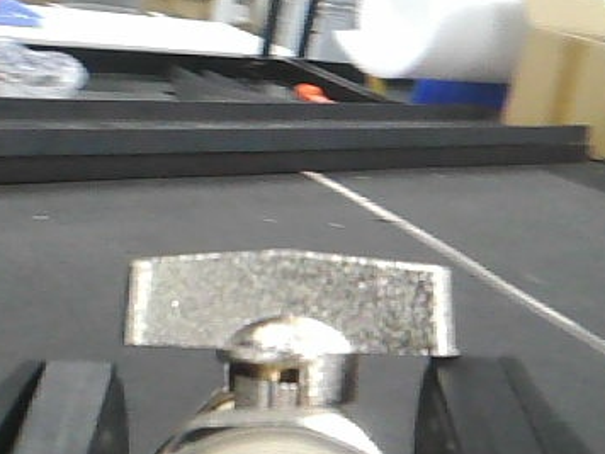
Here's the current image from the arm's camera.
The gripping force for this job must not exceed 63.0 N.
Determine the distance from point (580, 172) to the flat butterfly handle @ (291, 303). 61.3 inches
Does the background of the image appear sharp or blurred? Blurred
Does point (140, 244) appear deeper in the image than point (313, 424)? Yes
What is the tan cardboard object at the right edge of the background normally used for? It is normally used for packing, storing or transporting goods.
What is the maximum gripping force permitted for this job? 63.0 N
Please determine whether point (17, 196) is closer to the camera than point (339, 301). No
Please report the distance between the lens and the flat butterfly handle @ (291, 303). 4.7 inches
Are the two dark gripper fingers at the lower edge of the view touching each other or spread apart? Spread apart
